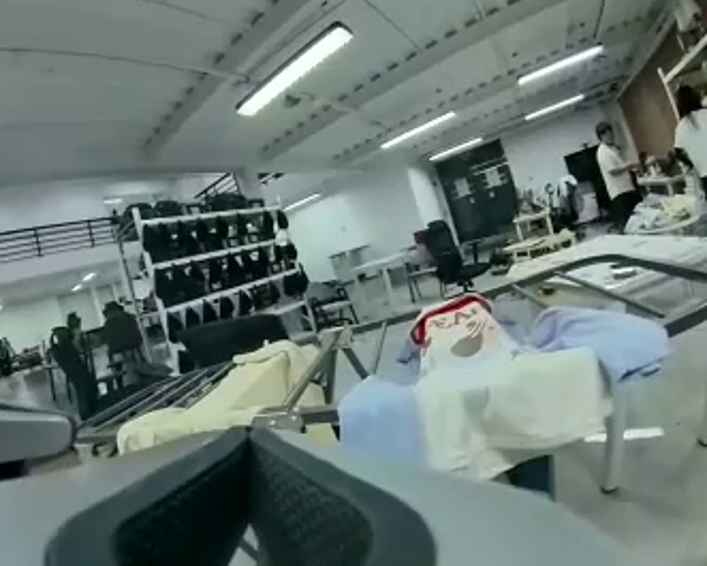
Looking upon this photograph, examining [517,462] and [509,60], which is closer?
[517,462]

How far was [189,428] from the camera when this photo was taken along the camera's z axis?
1.679ft

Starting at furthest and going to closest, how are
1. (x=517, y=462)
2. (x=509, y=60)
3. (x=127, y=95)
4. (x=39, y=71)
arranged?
(x=509, y=60) > (x=127, y=95) > (x=39, y=71) > (x=517, y=462)

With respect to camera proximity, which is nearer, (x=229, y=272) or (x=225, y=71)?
(x=225, y=71)

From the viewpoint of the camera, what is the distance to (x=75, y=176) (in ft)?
7.79

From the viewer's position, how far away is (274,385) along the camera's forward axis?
2.445 ft

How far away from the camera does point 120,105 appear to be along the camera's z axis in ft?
6.93

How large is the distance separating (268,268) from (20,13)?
11.002ft

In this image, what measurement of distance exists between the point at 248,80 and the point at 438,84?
3.10 m

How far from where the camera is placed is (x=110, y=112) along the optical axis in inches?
83.18

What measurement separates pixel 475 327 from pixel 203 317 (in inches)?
109.96

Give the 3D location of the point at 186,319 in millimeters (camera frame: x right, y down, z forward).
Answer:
(-1526, 359, 2700)

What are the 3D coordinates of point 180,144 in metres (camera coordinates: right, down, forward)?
(-2.053, -1.752, 3.349)

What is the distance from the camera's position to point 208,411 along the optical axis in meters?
0.56

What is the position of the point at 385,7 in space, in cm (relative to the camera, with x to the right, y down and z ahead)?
(42.7, -231.6, 230.8)

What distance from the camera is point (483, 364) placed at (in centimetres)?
44.9

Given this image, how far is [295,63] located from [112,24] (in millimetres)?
1347

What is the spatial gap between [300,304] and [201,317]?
4.688 ft

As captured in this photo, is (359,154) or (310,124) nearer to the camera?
(310,124)

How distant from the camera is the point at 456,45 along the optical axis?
310.2cm

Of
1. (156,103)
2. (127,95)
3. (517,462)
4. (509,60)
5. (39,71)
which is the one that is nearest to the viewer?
(517,462)

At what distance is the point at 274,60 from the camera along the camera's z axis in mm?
2451

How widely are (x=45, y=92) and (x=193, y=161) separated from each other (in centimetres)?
211.5
